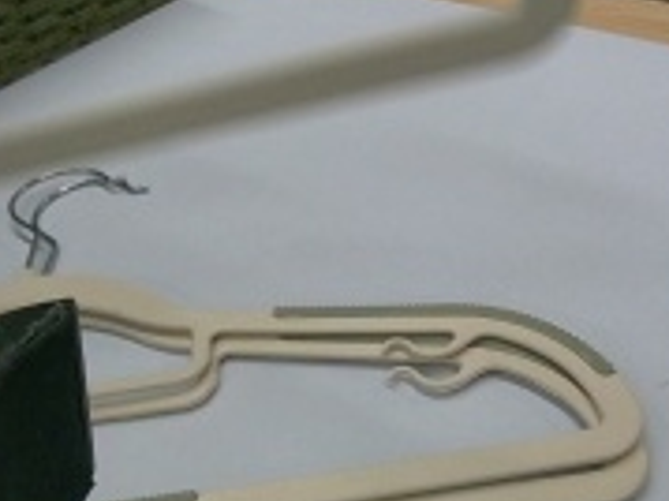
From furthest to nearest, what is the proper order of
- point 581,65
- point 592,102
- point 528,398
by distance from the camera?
point 581,65, point 592,102, point 528,398

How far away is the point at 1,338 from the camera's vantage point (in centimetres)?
8.4

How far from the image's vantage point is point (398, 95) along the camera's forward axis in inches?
16.07

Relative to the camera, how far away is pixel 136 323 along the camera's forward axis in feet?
1.01

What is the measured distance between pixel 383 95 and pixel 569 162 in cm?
9.9

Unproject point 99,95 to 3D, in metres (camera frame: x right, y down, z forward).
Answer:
(-0.131, -0.086, 0.464)

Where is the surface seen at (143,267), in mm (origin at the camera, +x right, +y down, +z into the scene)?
(-78, 7, 338)

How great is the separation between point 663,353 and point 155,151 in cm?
26.0

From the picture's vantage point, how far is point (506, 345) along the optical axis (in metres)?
0.27

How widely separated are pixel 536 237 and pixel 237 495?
15.2 centimetres

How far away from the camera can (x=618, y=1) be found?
50.6 centimetres

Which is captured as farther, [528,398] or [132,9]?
[132,9]

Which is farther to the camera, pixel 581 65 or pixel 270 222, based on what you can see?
pixel 581 65

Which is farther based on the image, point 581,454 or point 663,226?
point 663,226

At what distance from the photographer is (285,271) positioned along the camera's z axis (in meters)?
0.32

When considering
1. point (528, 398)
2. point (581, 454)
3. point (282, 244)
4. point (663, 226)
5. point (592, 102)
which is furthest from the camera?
point (592, 102)

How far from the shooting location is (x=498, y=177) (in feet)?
1.15

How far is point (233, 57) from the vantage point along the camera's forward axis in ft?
1.57

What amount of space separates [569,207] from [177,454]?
18.1 centimetres

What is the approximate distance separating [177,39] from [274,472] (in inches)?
13.29

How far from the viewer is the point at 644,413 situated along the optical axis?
0.24 m

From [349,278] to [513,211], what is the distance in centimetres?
7.5

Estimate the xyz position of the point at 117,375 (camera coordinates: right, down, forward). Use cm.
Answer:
(-7.7, 4.5, 29.1)
